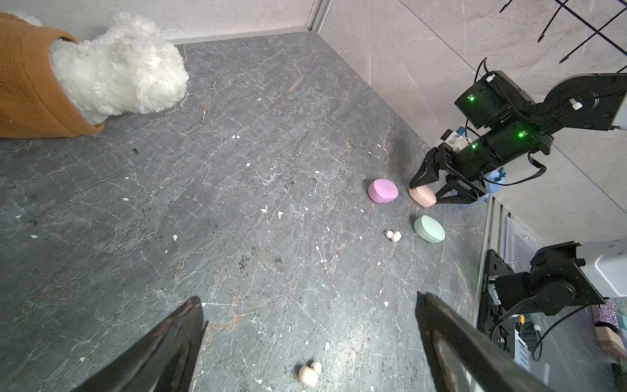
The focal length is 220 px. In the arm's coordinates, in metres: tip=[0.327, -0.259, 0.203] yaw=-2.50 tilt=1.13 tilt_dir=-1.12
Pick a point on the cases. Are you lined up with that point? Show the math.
Cases: at (393, 235)
Going straight down, the gripper lands at: (244, 339)
Offset right in the image ~ 0.234 m
Offset up in the image ~ 0.148 m
Image right, in the arm's axes = (cos(yaw), sin(yaw)) = (cos(-2.50), sin(-2.50)) = (-0.801, -0.598)
Image up, in the arm's axes = (-sin(yaw), cos(yaw)) = (0.598, -0.801)
Move = offset right * image right + offset up * image up = 0.234 * (-0.801, -0.598) + 0.148 * (0.598, -0.801) = (-0.099, -0.258) m
Target = tip + move = (0.327, -0.259) + (-0.099, -0.258) = (0.228, -0.517) m
Length of the move = sqrt((-0.099)**2 + (-0.258)**2) = 0.276 m
Lined up (within 0.02 m)? 0.276 >= 0.02, so no
